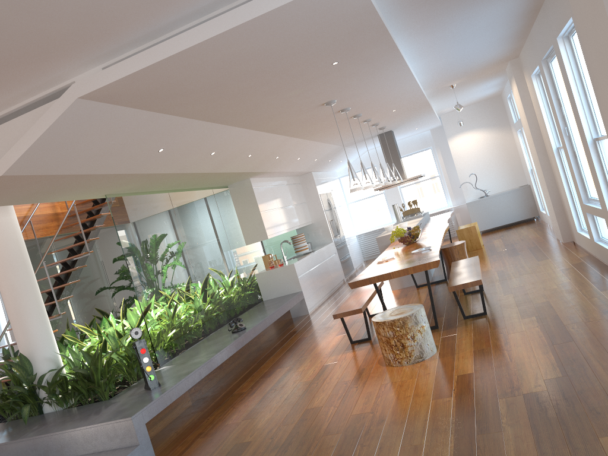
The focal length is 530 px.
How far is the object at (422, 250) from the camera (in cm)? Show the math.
Opposite edges: (411, 251), (431, 248)
Physical size ~ 21.7 cm
Apparent size = sqrt((431 - 411)**2 + (251 - 248)**2) = 20 px
Depth = focal length * physical size / apparent size = 530 * 21.7 / 20 = 575.0 cm
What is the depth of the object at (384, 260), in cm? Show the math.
Opposite edges: (376, 262), (394, 257)
Physical size ~ 20.6 cm
Apparent size = sqrt((394 - 376)**2 + (262 - 257)**2) = 19 px
Depth = focal length * physical size / apparent size = 530 * 20.6 / 19 = 574.6 cm
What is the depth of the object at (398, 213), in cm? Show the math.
Opposite edges: (395, 203), (400, 223)
Physical size ~ 36.7 cm
Apparent size = sqrt((400 - 395)**2 + (223 - 203)**2) = 21 px
Depth = focal length * physical size / apparent size = 530 * 36.7 / 21 = 926.2 cm
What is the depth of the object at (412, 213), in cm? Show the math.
Opposite edges: (402, 215), (420, 210)
Physical size ~ 37.1 cm
Apparent size = sqrt((420 - 402)**2 + (215 - 210)**2) = 19 px
Depth = focal length * physical size / apparent size = 530 * 37.1 / 19 = 1034.9 cm
